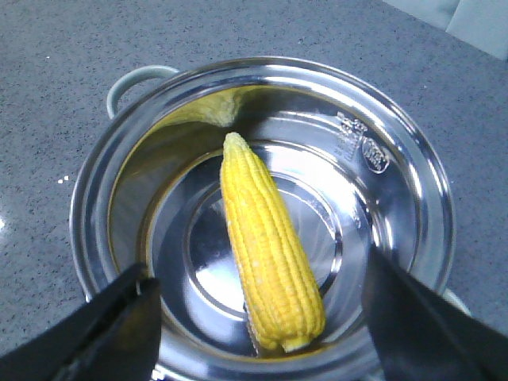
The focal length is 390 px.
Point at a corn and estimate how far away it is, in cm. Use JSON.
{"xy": [281, 293], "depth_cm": 25.4}
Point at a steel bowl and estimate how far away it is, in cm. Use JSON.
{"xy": [359, 175], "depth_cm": 31.5}
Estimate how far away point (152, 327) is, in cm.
11.0
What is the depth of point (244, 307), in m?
0.298
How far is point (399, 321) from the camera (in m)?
0.091
